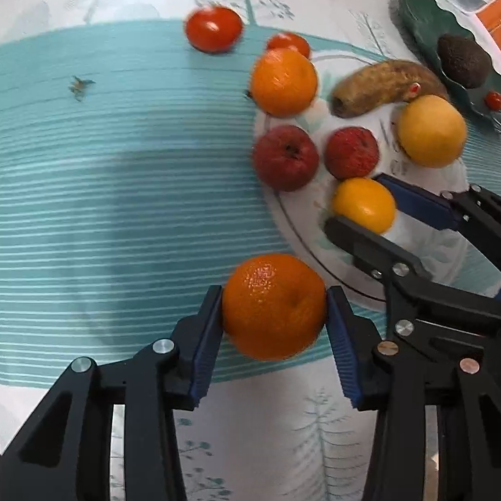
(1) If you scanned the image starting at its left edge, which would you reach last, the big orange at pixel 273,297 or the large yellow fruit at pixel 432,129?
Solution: The large yellow fruit.
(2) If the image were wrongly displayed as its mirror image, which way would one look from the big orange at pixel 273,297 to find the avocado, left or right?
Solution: Left.
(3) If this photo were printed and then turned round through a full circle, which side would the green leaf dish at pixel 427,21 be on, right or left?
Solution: Right.
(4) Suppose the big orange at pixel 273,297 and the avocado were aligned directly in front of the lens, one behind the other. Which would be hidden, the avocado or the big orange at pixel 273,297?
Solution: The avocado.
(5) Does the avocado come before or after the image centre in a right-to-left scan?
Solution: Before.
